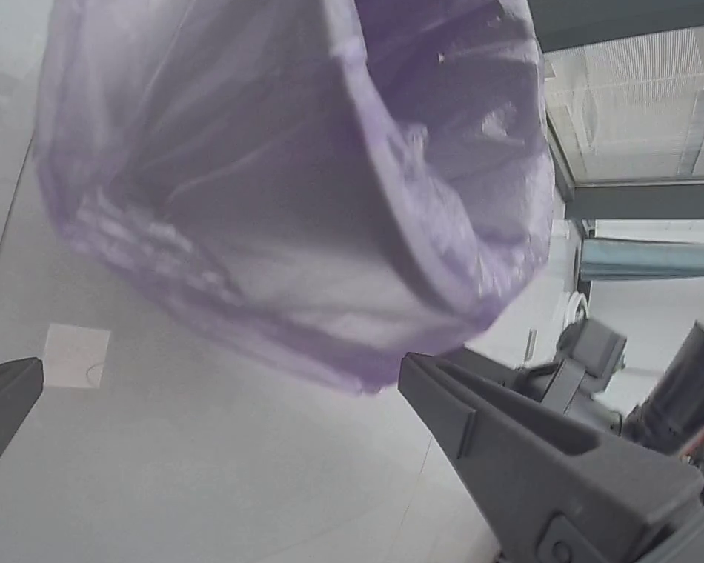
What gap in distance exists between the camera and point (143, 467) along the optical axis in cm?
30.6

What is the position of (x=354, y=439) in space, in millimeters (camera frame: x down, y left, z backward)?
(228, -13, -578)

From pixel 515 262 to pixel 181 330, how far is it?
0.254 m

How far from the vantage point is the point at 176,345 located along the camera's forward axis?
0.310 metres

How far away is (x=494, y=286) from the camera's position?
15.3 centimetres

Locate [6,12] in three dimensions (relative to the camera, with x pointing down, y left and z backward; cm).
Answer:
(-17.0, 21.8, -14.0)

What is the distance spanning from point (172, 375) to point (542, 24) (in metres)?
0.791

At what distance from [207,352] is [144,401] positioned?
0.230 ft

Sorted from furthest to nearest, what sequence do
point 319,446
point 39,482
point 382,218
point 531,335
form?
1. point 531,335
2. point 319,446
3. point 39,482
4. point 382,218

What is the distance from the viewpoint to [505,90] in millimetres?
220

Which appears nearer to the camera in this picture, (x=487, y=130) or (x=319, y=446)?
(x=487, y=130)

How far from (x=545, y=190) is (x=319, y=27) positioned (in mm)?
182

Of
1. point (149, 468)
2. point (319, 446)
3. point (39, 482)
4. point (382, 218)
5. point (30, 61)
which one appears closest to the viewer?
point (382, 218)

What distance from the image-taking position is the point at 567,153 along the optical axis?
155.6cm

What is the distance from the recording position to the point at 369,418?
0.598m

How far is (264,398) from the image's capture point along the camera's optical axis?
410 mm

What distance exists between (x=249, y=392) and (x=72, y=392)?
0.179m

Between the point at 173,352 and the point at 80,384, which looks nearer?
the point at 80,384

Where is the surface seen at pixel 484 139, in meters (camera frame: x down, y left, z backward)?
(-0.079, -0.082, -0.226)

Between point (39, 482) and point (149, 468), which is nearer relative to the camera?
point (39, 482)

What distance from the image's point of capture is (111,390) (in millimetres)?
268

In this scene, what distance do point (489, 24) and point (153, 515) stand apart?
47.7 cm

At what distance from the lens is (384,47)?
8.36 inches
